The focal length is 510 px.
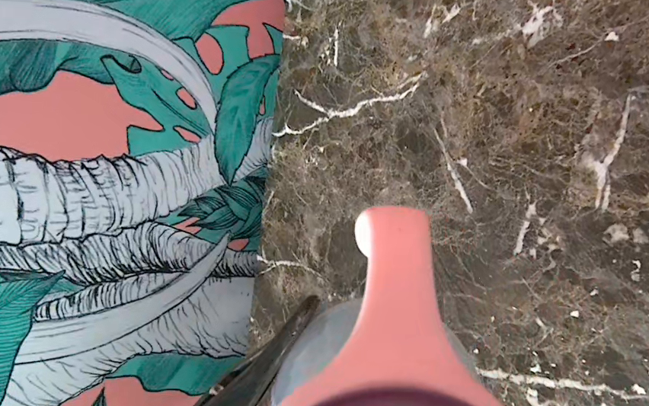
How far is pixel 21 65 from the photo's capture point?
0.604 m

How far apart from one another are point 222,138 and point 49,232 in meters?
0.236

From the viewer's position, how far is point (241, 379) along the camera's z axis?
0.623ft

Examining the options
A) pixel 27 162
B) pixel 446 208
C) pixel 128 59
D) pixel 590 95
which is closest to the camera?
pixel 590 95

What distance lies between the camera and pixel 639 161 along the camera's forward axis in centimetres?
30.6

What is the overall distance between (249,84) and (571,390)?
1.857 feet

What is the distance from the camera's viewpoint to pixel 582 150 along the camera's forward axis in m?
0.339

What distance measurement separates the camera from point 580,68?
34.5 centimetres

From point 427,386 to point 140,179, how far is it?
0.654m

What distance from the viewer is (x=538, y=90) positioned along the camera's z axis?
14.61 inches

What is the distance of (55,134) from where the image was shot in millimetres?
630

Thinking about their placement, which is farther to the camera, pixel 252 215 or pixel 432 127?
pixel 252 215

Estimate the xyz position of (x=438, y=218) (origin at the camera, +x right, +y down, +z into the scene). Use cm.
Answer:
(10.4, 1.5, 44.9)

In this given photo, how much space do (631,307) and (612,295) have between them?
0.014 m

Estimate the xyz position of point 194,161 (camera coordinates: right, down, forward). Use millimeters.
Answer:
(-169, -49, 721)

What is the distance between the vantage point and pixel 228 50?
28.53 inches

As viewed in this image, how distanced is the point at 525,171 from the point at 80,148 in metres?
0.511

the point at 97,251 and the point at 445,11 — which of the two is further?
the point at 97,251

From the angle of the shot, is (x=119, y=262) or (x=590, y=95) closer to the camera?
(x=590, y=95)

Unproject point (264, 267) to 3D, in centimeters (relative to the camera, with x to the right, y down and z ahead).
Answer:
(-7.8, 8.6, 71.4)

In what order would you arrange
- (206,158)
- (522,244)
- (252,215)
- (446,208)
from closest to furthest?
1. (522,244)
2. (446,208)
3. (206,158)
4. (252,215)

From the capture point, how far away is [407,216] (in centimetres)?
13.2

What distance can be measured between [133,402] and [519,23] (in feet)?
2.141
